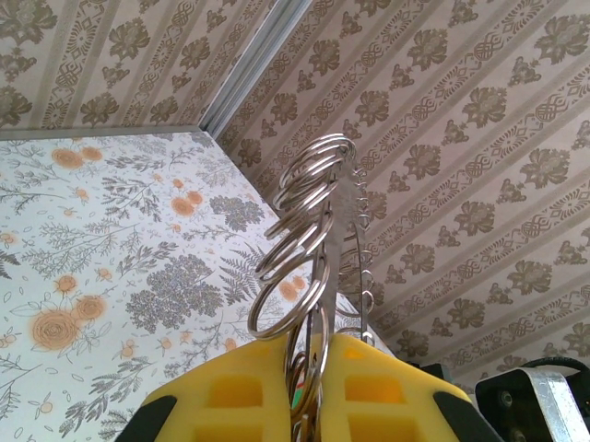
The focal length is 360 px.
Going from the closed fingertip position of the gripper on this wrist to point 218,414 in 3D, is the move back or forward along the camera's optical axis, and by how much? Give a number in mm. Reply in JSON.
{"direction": "back", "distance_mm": 35}

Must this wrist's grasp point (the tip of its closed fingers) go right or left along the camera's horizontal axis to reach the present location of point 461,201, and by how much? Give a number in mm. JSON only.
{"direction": "right", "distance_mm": 299}

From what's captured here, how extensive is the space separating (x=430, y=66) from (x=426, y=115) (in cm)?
8.3

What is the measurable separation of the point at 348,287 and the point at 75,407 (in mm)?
543

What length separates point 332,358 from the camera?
0.253ft

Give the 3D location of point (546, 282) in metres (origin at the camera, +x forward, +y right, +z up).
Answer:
(0.627, 0.437, -0.107)

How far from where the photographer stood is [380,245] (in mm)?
752

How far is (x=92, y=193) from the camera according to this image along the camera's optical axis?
0.517 metres

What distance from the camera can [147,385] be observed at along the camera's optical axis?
0.401 metres

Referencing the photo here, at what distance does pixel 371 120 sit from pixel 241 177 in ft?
0.990

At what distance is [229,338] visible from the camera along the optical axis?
20.09 inches

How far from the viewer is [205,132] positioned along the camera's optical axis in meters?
0.819

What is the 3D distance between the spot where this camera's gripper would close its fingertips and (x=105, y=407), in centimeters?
36.8

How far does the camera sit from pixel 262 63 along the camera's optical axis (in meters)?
0.768

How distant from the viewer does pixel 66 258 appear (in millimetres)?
433

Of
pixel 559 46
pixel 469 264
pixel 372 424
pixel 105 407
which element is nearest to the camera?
pixel 372 424

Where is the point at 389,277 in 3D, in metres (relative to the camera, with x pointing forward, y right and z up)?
(0.759, 0.193, -0.119)

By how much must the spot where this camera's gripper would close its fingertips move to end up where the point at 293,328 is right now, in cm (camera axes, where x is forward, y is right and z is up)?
(-1.1, -0.3, 1.0)

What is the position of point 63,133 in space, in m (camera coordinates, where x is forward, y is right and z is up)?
(0.562, -0.372, 0.140)

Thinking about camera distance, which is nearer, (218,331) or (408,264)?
(218,331)

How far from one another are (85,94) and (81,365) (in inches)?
16.25

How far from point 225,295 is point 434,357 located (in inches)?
18.94

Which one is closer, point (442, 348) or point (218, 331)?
point (218, 331)

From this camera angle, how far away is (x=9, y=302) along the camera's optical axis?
366 millimetres

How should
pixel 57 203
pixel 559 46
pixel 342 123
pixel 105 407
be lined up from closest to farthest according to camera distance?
pixel 105 407
pixel 57 203
pixel 559 46
pixel 342 123

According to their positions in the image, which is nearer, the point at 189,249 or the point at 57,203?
the point at 57,203

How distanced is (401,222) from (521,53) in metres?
0.343
